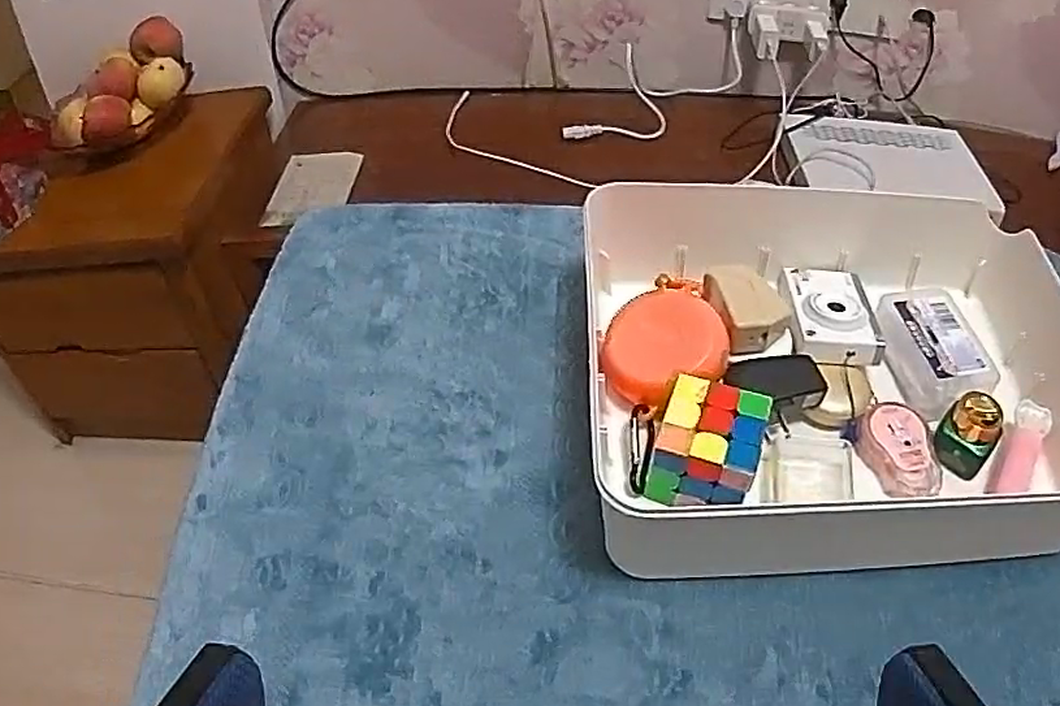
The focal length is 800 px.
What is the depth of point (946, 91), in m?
1.188
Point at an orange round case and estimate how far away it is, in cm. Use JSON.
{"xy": [666, 342], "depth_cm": 45.9}
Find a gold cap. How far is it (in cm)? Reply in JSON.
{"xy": [968, 433], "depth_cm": 43.3}
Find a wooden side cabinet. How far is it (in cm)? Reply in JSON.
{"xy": [107, 293], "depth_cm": 96.5}
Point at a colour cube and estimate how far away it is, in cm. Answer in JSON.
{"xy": [705, 442], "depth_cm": 40.4}
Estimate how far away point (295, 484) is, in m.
0.453
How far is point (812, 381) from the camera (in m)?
0.448
